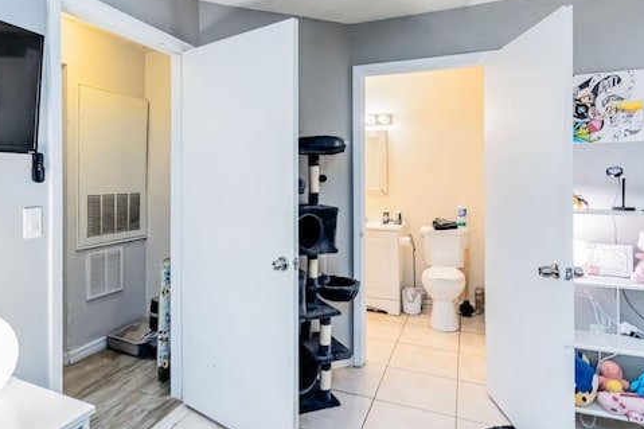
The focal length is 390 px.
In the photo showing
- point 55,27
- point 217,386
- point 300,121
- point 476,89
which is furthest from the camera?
point 476,89

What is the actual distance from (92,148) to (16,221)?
1.62m

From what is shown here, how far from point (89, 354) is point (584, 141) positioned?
359 centimetres

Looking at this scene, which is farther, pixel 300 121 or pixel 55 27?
pixel 300 121

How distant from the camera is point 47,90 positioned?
1.43 m

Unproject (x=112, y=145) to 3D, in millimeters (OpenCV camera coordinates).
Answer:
(-1668, -545, 2942)

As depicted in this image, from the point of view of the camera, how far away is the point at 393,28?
9.02 ft

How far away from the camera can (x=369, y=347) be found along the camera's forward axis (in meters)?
3.24

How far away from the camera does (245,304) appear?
1971 mm

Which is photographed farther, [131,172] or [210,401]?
[131,172]

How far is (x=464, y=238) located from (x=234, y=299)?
99.6 inches

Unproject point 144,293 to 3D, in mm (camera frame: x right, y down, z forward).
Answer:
(-1584, 703, 3366)

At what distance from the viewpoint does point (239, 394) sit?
6.61 ft

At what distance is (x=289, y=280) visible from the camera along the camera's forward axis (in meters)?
1.80

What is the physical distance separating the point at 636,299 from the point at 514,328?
0.71 metres

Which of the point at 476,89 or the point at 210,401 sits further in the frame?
the point at 476,89

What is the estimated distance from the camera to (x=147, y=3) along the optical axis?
1.94 meters

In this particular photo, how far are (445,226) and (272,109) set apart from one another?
8.26ft

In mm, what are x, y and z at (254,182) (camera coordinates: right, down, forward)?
(-336, -160, 1900)

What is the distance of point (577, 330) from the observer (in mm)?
2398

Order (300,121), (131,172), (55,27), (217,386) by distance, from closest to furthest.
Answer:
1. (55,27)
2. (217,386)
3. (300,121)
4. (131,172)

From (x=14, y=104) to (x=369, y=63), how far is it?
2213mm

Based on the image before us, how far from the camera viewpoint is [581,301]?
2416 mm
